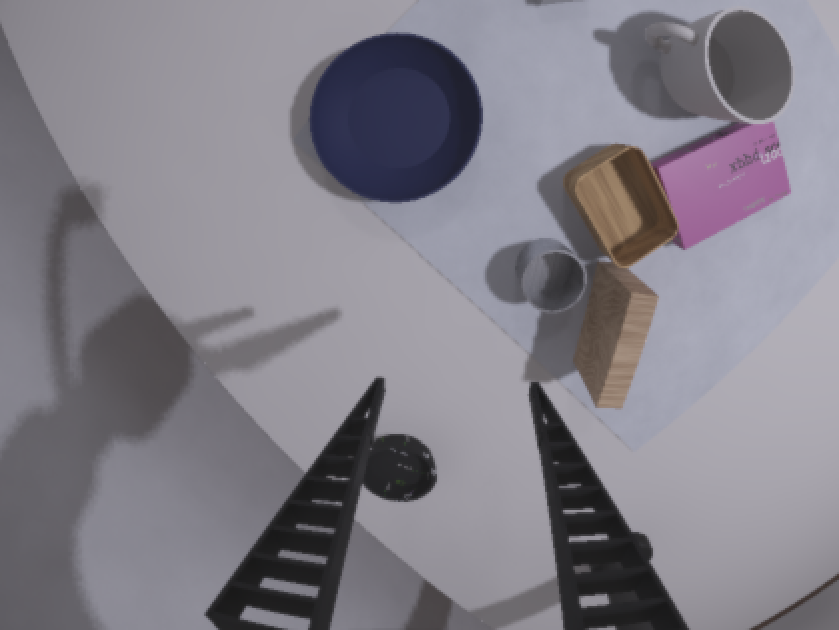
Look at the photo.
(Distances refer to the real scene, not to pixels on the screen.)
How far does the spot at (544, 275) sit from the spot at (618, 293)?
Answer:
0.069m
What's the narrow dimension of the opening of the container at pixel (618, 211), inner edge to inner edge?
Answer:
0.058m
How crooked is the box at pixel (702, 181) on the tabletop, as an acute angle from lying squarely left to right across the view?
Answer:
30°
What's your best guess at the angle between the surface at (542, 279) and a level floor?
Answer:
1°
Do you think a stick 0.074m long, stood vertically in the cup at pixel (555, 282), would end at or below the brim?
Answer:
no
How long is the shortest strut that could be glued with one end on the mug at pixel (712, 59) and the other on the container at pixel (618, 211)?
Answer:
0.057m
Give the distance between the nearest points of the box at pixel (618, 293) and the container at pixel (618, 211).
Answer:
0.006m
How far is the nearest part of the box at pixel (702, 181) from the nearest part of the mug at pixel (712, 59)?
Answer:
0.014m
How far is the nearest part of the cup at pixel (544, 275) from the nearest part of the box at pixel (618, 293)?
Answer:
0.020m
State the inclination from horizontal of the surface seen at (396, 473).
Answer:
1°
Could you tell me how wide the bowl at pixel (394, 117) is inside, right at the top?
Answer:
0.116m
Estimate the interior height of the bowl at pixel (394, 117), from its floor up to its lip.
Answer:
0.027m
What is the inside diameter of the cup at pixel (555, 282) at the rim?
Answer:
0.046m
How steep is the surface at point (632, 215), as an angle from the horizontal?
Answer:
0°
